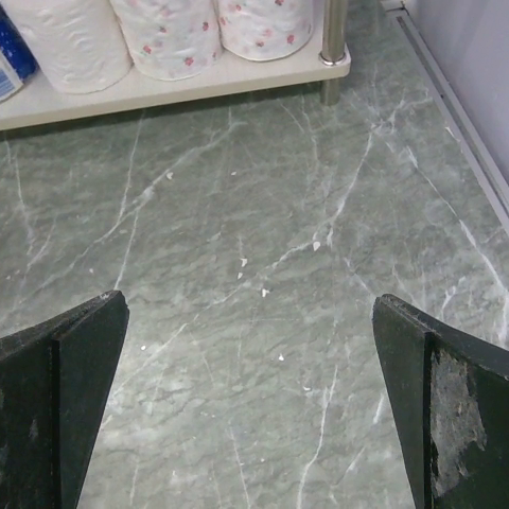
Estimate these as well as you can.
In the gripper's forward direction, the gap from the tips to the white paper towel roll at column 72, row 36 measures 34.6 cm.
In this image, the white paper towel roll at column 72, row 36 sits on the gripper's left.
